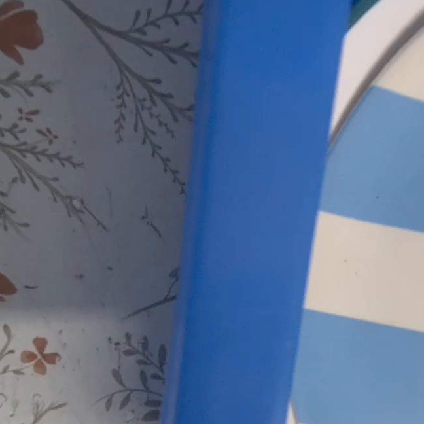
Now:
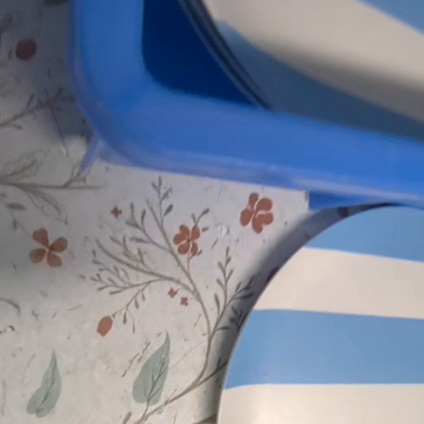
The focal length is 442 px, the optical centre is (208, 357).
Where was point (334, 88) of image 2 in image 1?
out of view
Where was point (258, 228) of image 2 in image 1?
out of view
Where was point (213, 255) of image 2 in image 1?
out of view
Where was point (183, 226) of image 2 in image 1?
out of view
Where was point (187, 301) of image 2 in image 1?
out of view
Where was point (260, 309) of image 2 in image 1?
out of view
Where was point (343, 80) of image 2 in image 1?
out of view
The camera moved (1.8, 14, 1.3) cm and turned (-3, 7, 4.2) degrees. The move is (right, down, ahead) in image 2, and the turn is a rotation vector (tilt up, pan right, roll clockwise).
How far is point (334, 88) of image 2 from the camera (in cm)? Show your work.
In image 1: out of view, so can't triangulate
Depth by eye ~ 15.4 cm
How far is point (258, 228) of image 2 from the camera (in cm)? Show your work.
In image 1: out of view, so can't triangulate
Depth by eye ~ 20.6 cm
